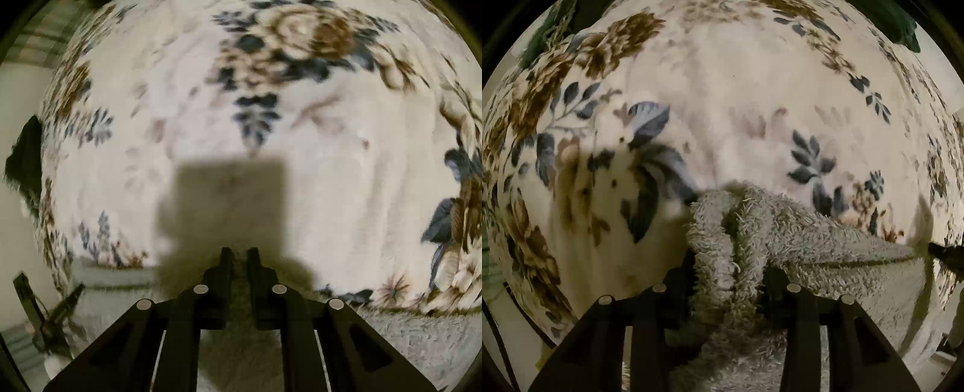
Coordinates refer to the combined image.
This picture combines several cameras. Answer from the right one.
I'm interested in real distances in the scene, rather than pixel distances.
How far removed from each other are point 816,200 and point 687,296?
0.135 meters

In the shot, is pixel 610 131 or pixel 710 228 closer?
pixel 710 228

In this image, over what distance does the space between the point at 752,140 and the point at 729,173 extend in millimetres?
37

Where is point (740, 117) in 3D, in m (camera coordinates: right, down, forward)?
(0.014, -0.075, 0.149)

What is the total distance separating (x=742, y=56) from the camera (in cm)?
15.4

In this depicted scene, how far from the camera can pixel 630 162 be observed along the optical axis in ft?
0.446

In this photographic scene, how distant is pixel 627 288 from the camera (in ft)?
0.425

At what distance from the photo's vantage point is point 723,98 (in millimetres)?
148

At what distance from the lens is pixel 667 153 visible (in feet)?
0.459

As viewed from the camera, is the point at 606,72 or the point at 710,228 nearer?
the point at 710,228

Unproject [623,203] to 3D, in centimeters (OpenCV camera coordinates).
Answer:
(-8.2, -0.1, 13.4)

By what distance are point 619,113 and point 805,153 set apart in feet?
0.581

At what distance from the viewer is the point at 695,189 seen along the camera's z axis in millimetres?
140

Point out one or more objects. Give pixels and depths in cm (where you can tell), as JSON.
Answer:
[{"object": "dark green cloth", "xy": [904, 27]}, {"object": "pants", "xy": [813, 241], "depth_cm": 11.8}]

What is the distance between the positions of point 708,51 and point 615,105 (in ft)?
0.374

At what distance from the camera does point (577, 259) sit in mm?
125

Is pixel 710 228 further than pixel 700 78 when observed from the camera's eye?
No

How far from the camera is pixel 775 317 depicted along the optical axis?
0.063 metres
